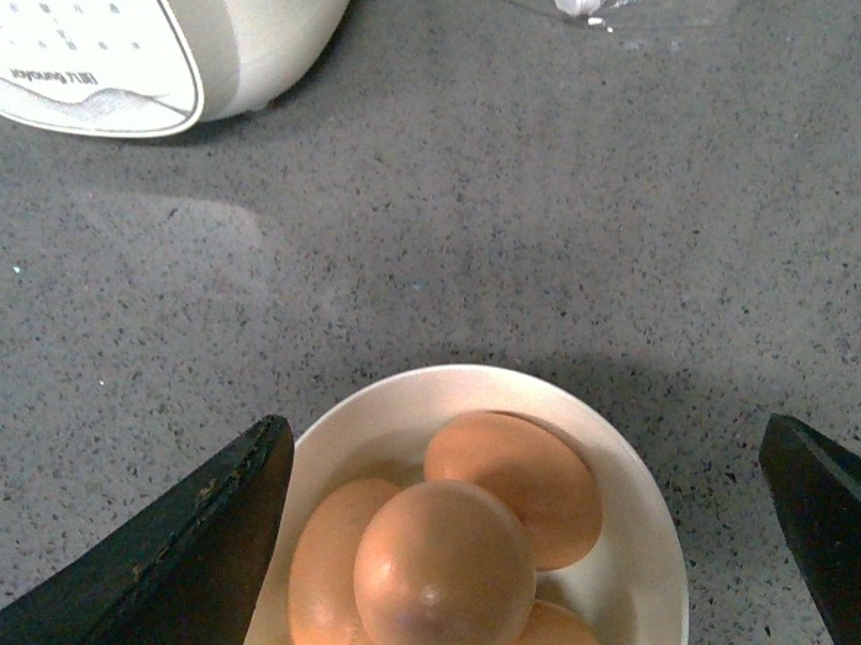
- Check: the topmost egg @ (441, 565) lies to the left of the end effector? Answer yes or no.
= yes
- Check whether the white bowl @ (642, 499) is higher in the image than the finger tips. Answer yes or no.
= no
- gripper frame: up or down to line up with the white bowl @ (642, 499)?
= down
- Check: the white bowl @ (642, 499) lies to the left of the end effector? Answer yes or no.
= no
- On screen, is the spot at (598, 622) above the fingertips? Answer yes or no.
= no
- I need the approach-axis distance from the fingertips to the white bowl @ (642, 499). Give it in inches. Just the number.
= 1.3
